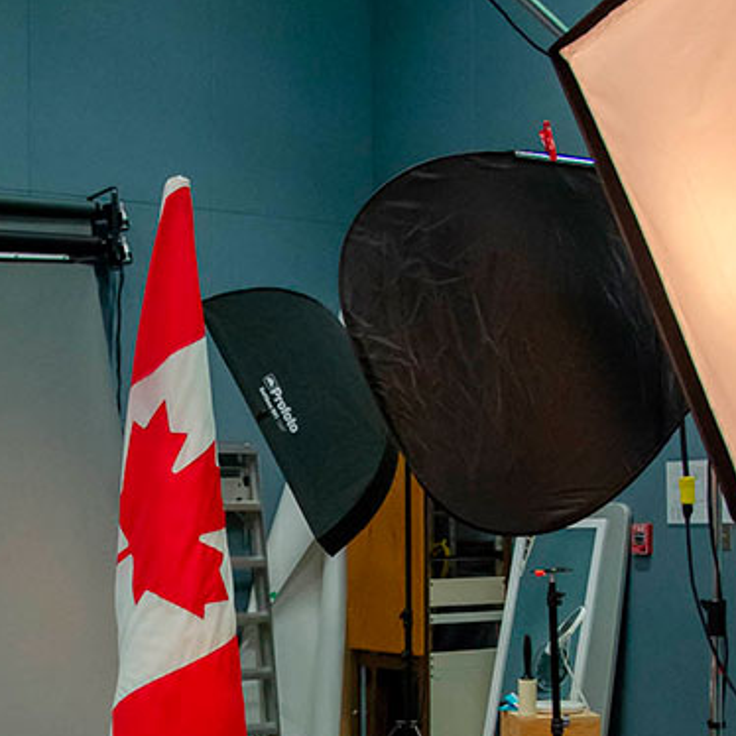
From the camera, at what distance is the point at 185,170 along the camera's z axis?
6.27 meters

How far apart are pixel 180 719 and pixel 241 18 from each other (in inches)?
181

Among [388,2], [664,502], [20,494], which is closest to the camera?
[20,494]

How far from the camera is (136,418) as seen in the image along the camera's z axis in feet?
9.35

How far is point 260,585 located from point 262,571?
0.06 meters

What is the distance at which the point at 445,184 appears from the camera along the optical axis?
6.00ft

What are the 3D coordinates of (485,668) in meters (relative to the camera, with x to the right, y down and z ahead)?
(0.52, 1.32, 5.64)

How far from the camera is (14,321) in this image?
4253 millimetres

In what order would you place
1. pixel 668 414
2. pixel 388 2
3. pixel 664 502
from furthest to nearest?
pixel 388 2
pixel 664 502
pixel 668 414

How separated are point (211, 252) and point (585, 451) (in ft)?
15.5

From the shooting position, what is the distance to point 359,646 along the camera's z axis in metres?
5.78

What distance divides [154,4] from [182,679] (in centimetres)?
434

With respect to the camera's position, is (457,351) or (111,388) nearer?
(457,351)

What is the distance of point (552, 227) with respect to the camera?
1840 millimetres

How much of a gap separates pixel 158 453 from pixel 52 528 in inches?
50.5

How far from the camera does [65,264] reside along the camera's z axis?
14.8 feet

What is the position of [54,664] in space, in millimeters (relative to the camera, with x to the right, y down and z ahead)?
(-949, 895, 3769)

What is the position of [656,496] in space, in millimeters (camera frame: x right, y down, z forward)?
(1134, 518, 5224)

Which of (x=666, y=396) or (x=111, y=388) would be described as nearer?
(x=666, y=396)

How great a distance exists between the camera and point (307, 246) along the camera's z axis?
6.67 m

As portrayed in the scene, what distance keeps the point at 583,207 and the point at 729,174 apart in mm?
435

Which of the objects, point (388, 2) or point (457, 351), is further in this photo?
point (388, 2)

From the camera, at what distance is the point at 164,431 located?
280 centimetres
